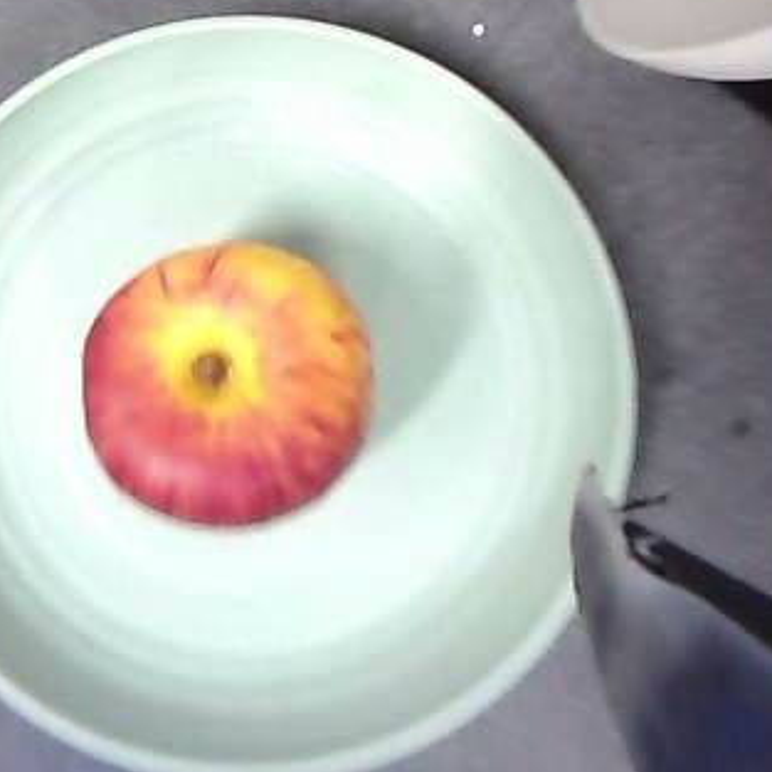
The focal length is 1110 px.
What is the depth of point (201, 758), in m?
0.287
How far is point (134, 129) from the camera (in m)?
0.307
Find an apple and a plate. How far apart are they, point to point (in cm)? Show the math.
Apple: pixel (230, 353), depth ≈ 24.6 cm
Plate: pixel (307, 644), depth ≈ 30.3 cm
Offset across the image ≈ 8.4 cm
Depth offset = 30.3 - 24.6 = 5.7 cm
Total distance = √(offset across the image² + depth offset²) = √(8.4² + 5.7²) = 10.2 cm
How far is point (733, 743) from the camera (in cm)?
9.8
